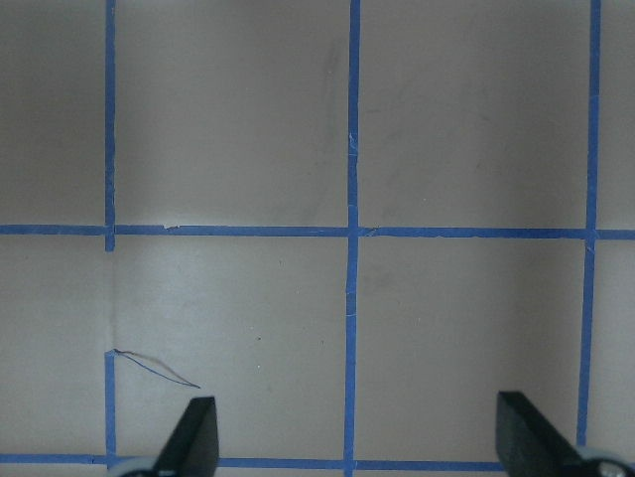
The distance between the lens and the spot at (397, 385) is 471 mm.
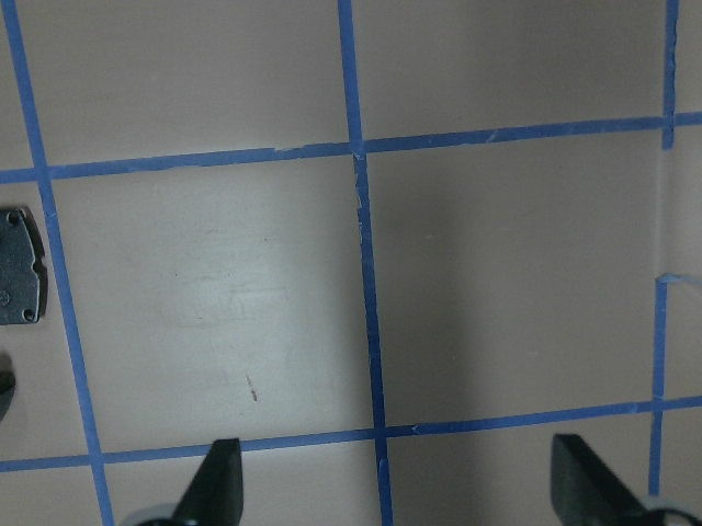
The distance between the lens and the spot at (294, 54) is 377 mm.
